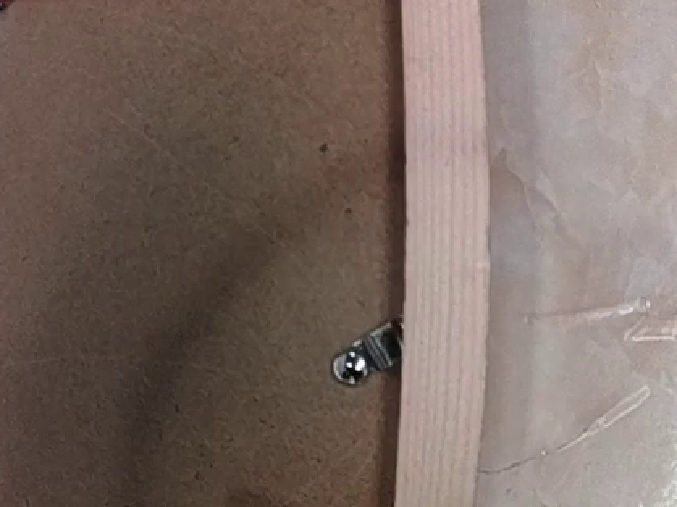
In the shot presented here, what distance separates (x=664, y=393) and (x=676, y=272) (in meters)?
0.037

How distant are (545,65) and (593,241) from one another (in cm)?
6.4

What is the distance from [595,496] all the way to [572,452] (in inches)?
0.62

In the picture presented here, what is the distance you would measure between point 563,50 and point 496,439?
5.20 inches

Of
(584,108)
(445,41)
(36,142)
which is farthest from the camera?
(584,108)

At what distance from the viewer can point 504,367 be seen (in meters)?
0.164

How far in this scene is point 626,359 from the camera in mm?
156

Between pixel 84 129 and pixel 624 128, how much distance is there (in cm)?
16.8

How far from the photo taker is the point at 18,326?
14.9 centimetres

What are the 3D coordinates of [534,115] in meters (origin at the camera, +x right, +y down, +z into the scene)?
(0.065, -0.046, 0.180)

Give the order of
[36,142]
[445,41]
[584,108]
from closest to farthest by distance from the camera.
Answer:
[445,41] < [36,142] < [584,108]

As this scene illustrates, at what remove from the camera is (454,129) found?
115mm

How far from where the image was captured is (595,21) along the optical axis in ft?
0.598

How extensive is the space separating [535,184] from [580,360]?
56mm

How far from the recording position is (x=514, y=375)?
0.163 metres

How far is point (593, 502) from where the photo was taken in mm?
148

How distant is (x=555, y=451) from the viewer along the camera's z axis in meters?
0.155

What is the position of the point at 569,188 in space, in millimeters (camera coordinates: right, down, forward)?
(74, -21, 172)

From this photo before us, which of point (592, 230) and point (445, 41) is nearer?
point (445, 41)

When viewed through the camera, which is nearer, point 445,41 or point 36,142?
point 445,41

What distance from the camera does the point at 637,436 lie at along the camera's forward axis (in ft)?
0.490

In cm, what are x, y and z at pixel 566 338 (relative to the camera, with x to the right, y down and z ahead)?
(6.9, 2.5, 16.2)
